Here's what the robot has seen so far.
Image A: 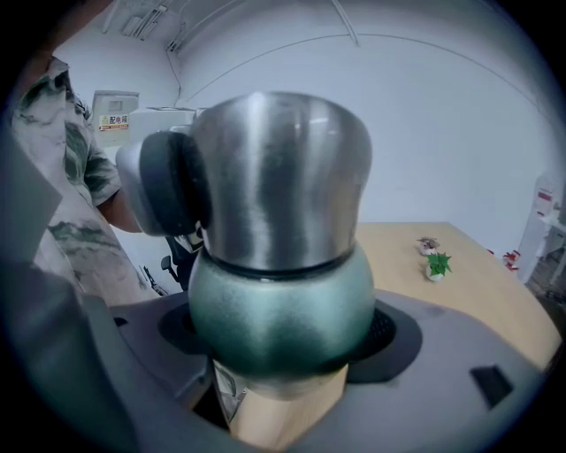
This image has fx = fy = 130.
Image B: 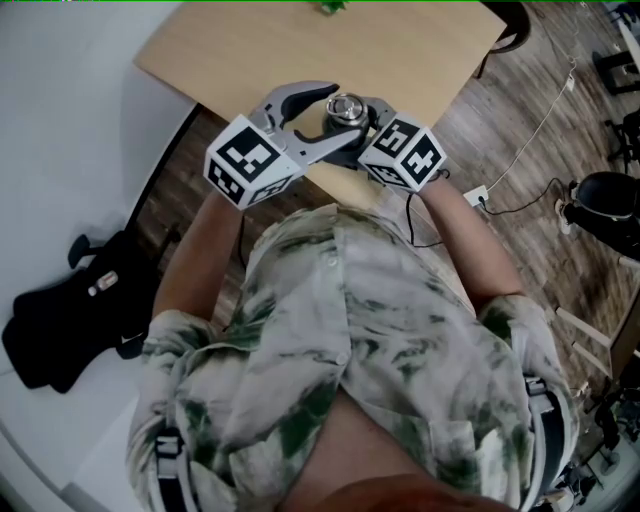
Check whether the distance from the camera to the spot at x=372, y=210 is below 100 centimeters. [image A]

yep

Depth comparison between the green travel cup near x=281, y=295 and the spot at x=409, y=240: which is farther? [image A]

the spot at x=409, y=240

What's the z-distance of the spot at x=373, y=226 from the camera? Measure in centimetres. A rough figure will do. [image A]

75 centimeters

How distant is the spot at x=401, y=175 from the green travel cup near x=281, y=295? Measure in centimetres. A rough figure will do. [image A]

100 centimeters

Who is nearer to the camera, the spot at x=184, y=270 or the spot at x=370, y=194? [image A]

the spot at x=370, y=194

